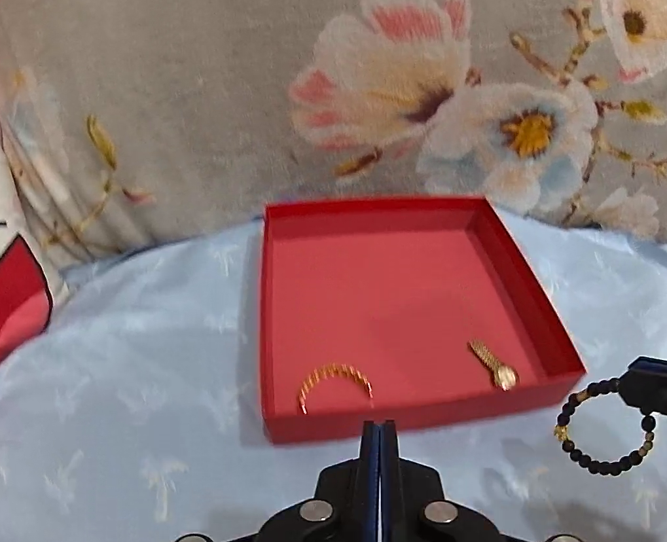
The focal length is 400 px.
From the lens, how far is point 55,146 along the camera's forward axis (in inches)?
15.10

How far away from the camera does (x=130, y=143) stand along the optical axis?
391 mm

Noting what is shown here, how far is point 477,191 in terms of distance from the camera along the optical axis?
18.11 inches

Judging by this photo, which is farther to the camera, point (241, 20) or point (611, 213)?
point (611, 213)

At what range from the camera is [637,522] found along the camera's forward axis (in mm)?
182

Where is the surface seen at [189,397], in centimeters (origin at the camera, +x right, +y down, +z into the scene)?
(-12.0, 9.9, 30.3)

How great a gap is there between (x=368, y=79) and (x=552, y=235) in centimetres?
28.4

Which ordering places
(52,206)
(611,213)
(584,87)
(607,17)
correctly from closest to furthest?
(607,17), (584,87), (52,206), (611,213)

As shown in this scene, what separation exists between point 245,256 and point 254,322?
9.3 centimetres

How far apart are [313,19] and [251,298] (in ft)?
0.908

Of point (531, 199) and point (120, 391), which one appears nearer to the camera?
point (120, 391)

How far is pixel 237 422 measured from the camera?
0.285 meters

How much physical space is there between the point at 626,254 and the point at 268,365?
18.32 inches

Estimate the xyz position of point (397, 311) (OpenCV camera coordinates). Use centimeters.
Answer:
(5.9, 3.7, 36.7)

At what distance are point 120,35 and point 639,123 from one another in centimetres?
58.9

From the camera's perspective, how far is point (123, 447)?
10.28 inches

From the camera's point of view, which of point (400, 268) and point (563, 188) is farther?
point (563, 188)

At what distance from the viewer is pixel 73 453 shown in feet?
0.819

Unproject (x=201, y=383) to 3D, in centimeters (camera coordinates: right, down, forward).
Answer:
(-11.1, 9.0, 31.3)

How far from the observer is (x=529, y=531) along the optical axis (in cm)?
19.6

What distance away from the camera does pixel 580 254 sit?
1.375 feet

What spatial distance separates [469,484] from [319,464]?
10.5 centimetres

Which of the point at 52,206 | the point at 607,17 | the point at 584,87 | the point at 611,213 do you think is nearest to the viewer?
the point at 607,17
